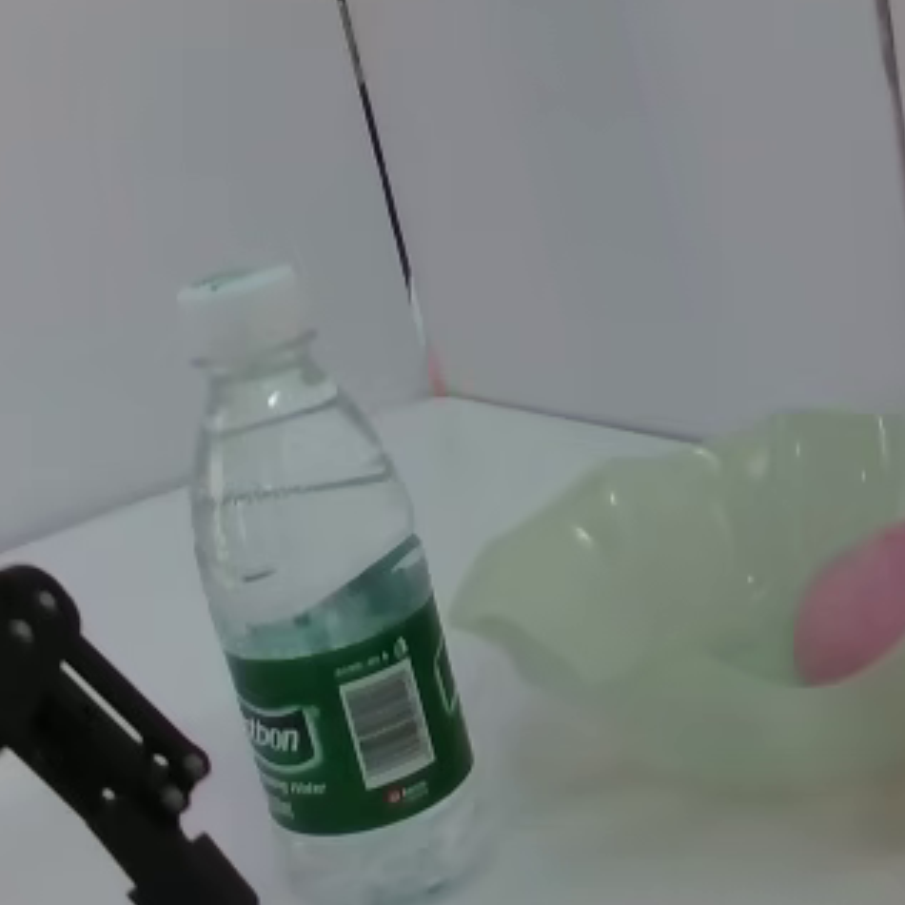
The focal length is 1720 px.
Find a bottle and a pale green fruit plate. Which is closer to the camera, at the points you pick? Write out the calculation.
Bottle: pixel (301, 509), depth ≈ 44.7 cm
Pale green fruit plate: pixel (638, 600), depth ≈ 59.0 cm
Compare the depths: 44.7 < 59.0
Closer to the camera: bottle
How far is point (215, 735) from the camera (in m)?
0.612
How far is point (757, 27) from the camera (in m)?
0.687
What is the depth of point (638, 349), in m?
0.832
